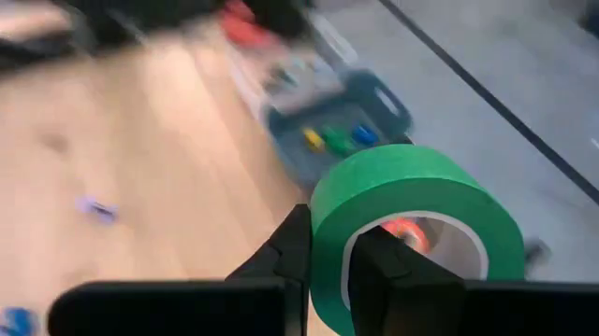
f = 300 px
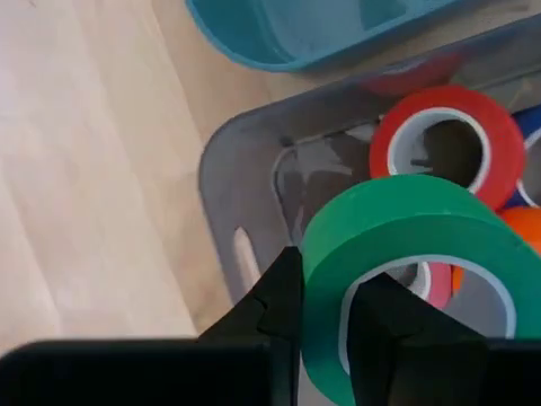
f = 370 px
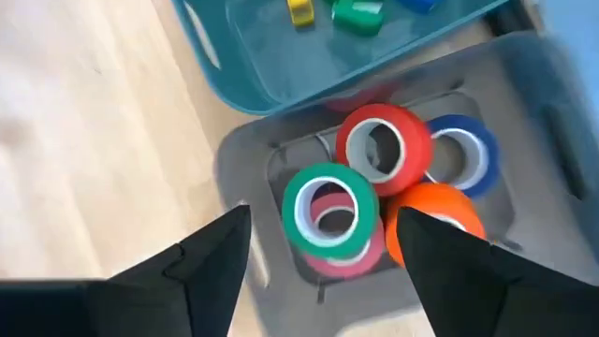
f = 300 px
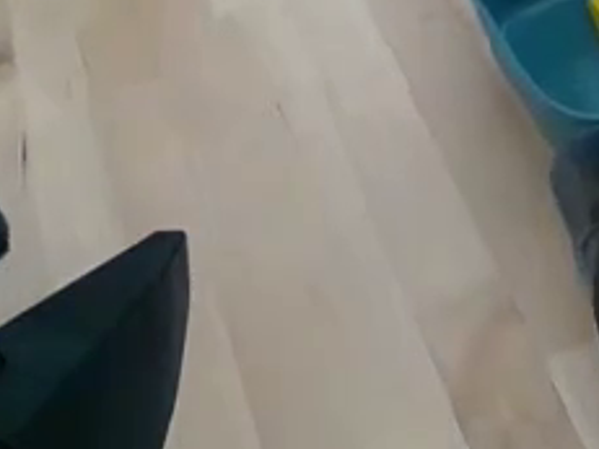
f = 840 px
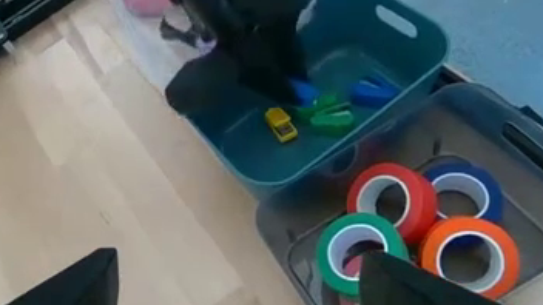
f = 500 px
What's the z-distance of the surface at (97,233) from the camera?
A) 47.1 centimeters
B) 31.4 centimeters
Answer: A
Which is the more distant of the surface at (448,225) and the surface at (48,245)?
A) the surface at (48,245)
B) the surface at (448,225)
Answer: A
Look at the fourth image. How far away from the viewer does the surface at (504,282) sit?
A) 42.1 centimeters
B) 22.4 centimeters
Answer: A
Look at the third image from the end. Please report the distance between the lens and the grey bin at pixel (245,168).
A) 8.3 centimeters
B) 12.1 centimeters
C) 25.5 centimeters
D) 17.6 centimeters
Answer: C
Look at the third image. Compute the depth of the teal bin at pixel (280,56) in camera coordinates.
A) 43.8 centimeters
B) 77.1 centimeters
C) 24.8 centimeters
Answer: C
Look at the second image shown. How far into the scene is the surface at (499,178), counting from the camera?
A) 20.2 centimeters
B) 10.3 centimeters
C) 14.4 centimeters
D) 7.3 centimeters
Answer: C
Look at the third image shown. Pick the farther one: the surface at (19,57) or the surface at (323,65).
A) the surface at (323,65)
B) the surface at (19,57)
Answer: B
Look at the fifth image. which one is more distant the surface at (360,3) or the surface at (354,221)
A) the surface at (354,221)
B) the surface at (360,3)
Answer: B
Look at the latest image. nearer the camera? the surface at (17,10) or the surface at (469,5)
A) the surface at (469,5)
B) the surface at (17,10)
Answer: B
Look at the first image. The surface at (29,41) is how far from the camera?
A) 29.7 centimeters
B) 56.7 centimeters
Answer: B
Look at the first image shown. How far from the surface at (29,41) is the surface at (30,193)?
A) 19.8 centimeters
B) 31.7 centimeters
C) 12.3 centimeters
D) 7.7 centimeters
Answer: B
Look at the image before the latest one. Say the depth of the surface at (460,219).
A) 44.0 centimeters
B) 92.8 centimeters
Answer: A
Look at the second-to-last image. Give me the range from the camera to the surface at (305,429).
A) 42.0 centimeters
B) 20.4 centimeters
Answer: A
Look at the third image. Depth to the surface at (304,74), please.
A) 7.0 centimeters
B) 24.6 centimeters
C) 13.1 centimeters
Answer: B
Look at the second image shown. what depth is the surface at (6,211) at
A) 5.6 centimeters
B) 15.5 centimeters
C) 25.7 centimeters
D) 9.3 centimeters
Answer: C
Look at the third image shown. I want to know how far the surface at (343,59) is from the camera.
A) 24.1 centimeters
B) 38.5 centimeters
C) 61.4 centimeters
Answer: A
